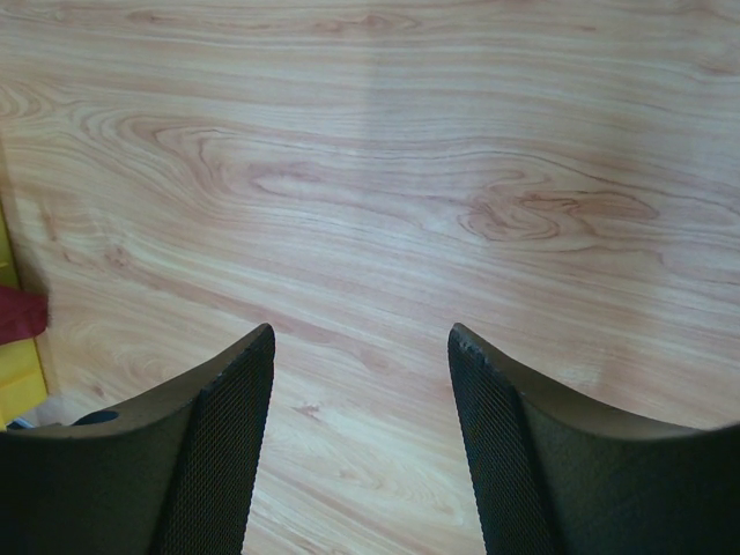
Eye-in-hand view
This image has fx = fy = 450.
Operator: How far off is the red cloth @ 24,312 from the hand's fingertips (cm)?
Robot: 40.9 cm.
